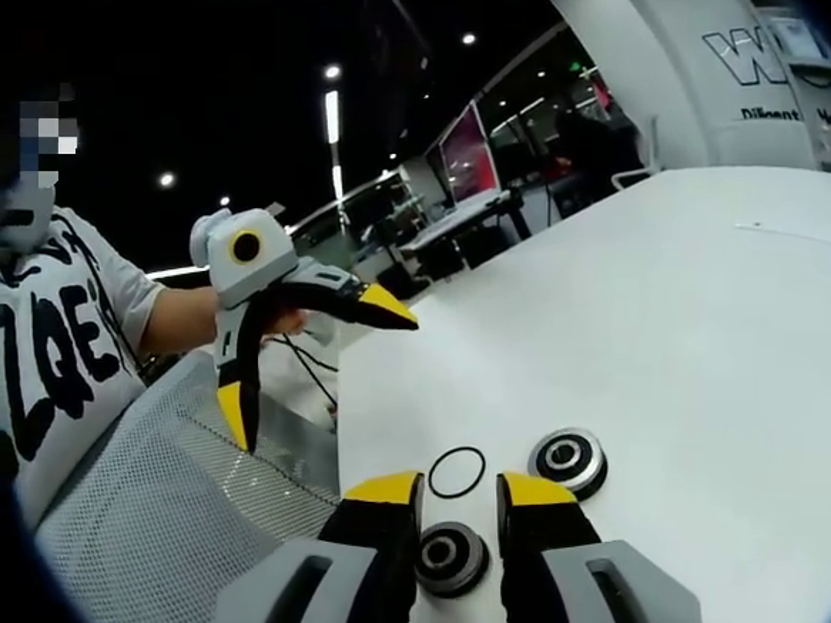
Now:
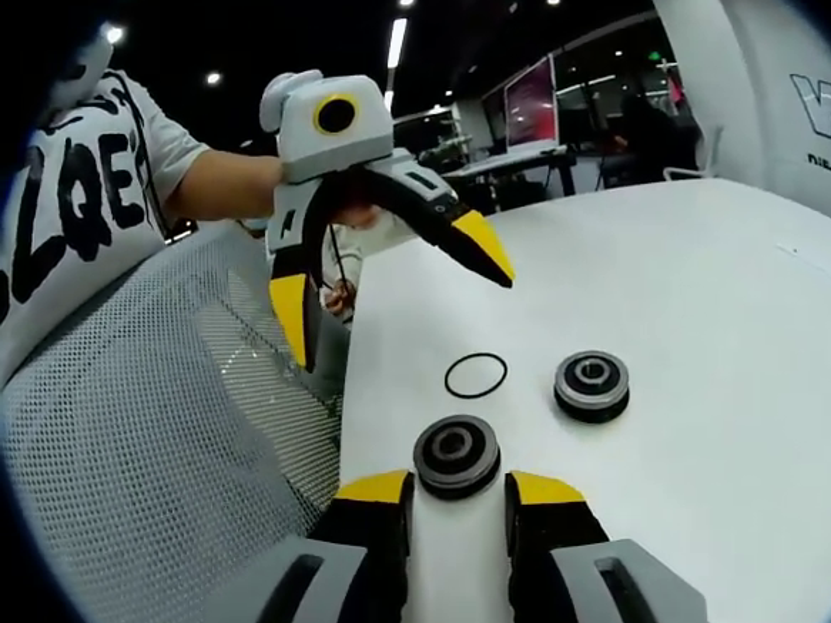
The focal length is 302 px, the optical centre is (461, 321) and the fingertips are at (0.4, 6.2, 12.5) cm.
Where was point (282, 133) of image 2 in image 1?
[211, 269]
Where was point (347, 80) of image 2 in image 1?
[249, 215]
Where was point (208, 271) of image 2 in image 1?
[191, 403]
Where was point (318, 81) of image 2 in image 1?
[229, 219]
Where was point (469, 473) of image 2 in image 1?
[458, 577]
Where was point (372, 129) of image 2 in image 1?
[277, 250]
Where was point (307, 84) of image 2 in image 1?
[221, 223]
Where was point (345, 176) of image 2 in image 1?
[268, 293]
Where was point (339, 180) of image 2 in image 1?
[264, 298]
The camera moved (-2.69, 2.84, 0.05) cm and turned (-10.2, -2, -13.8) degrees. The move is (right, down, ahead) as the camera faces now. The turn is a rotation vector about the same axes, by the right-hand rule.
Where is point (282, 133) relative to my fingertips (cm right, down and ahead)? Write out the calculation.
Same point in image 1: (211, 269)
Lens distortion: too large to triangulate
Estimated depth ≈ 13.2 cm
Right of the camera ≈ -10.8 cm
Down from the camera ≈ -11.4 cm
Offset = (right, down, depth) - fingertips = (-10.8, -11.4, 13.2) - (0.4, 6.2, 12.5) = (-11.2, -17.6, 0.7) cm
Would the fingertips close on that exact spot? no
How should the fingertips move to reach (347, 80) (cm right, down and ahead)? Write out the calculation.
Same point in image 1: (249, 215)
Lens distortion: too large to triangulate
Estimated depth ≈ 13.1 cm
Right of the camera ≈ -7.0 cm
Down from the camera ≈ -14.9 cm
Offset = (right, down, depth) - fingertips = (-7.0, -14.9, 13.1) - (0.4, 6.2, 12.5) = (-7.4, -21.1, 0.6) cm
Would the fingertips close on that exact spot? no
